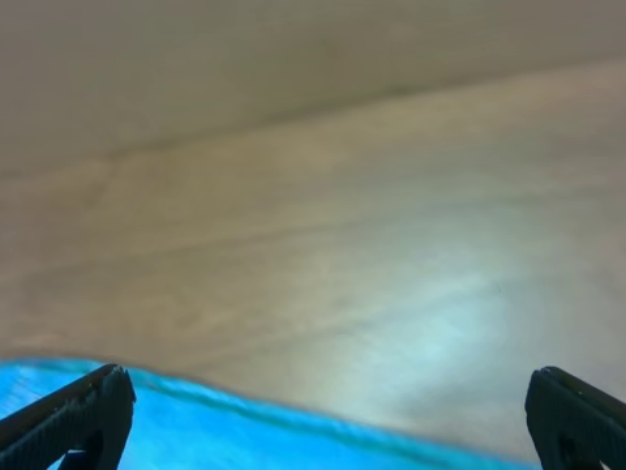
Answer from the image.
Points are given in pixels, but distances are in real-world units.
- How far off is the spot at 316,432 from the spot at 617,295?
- 0.323 m
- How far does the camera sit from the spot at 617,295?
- 0.393 m
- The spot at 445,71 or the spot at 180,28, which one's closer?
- the spot at 180,28
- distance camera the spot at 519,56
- 0.480 m
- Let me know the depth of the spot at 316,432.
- 0.422 m
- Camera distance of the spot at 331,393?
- 0.431 m
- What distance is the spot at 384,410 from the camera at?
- 0.414 m
